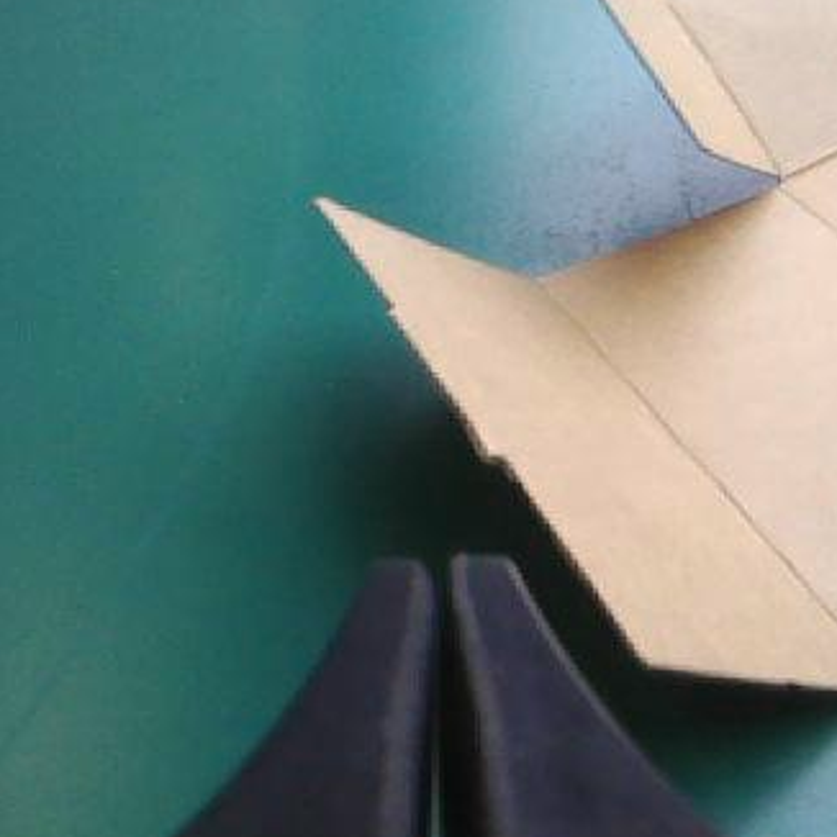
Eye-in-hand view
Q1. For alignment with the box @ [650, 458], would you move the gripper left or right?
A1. Right.

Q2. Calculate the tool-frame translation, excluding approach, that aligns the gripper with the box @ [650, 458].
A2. Right 6.2 cm, then down 9.6 cm.

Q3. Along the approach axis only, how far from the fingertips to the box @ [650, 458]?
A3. Roughly 22.7 cm.

